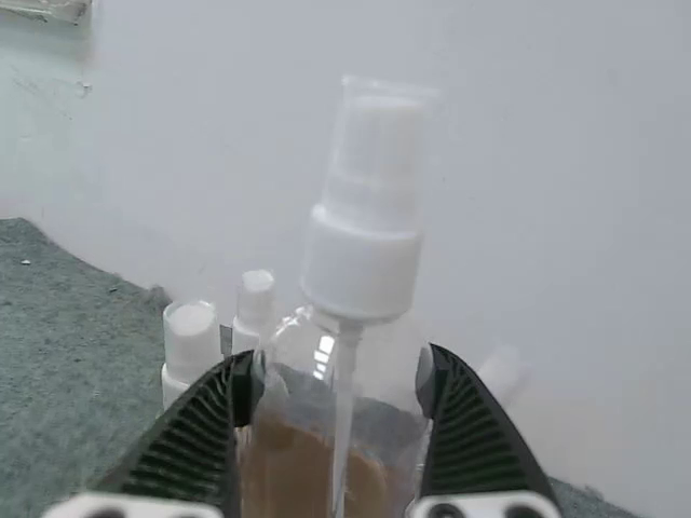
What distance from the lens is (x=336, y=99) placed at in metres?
0.394

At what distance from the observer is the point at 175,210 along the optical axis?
19.17 inches

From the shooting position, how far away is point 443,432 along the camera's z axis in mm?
96

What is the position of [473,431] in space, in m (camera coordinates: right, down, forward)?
(0.023, 0.033, 0.095)

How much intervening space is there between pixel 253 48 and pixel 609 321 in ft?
1.161

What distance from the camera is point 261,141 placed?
430mm

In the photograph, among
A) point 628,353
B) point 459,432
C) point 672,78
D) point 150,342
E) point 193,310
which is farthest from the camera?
point 150,342

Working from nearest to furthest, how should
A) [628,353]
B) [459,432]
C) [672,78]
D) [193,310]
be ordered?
[459,432]
[193,310]
[672,78]
[628,353]

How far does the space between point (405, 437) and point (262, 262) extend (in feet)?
1.185

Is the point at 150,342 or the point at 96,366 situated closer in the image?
the point at 96,366

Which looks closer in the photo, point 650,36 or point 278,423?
point 278,423

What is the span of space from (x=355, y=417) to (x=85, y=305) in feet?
1.460

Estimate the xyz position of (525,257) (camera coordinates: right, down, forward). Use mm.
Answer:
(124, -2, 355)

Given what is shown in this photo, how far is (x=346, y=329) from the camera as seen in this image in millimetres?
96

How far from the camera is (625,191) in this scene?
32.1 centimetres

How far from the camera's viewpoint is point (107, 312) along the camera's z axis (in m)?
0.463

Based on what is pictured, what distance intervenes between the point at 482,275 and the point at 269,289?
20.5 cm

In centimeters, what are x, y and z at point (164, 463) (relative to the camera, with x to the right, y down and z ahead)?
(-3.2, 3.4, 8.1)

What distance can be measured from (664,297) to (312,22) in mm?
327

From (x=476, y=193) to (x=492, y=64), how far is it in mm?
90

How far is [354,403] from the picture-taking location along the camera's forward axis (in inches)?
3.96

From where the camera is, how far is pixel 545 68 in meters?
0.327

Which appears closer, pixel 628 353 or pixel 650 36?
pixel 650 36
